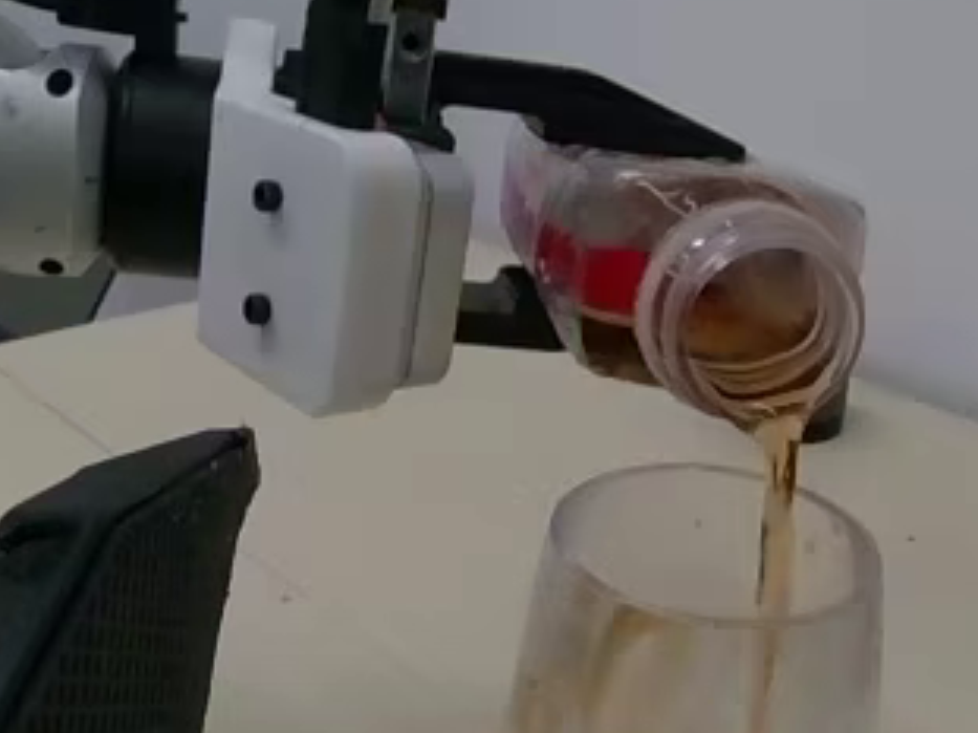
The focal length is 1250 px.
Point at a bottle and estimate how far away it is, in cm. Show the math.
Pixel: (693, 275)
Opposite edges: (662, 384), (697, 160)
Apparent size = √((697 − 662)² + (384 − 160)²) = 227 px
True size ≈ 4.1 cm
Depth = focal length × true size / apparent size = 1250 × 4.1 / 227 = 22.6 cm
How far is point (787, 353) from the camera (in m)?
0.214
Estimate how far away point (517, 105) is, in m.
0.248
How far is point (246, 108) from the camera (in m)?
0.201
